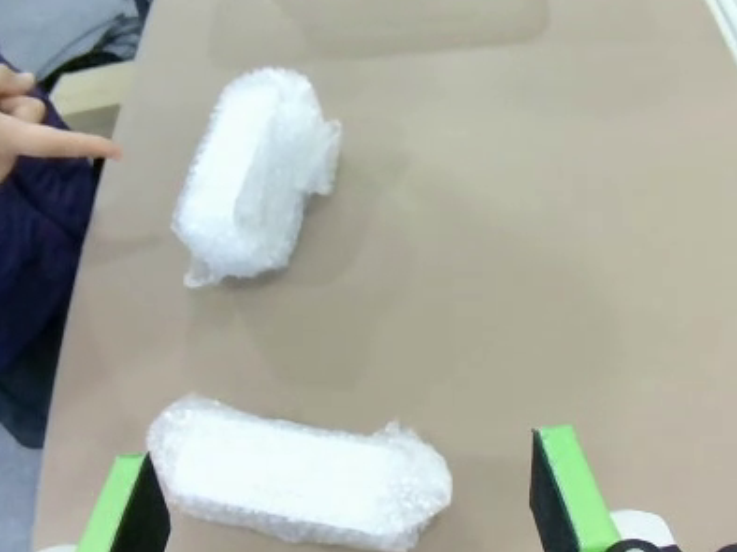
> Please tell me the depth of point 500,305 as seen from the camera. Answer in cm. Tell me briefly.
Looking through the camera, point 500,305 is about 47.5 centimetres away.
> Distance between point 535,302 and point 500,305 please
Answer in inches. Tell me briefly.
In the real scene, point 535,302 and point 500,305 are separated by 1.0 inches, point to point.
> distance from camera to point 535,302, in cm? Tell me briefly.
From the viewpoint of this photo, point 535,302 is 47.3 centimetres away.
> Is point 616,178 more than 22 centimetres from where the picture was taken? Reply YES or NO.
YES.
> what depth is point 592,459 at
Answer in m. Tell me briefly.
Along the camera's viewing axis, point 592,459 is 0.415 metres out.
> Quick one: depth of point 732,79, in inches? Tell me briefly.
From the lens, point 732,79 is about 21.7 inches away.
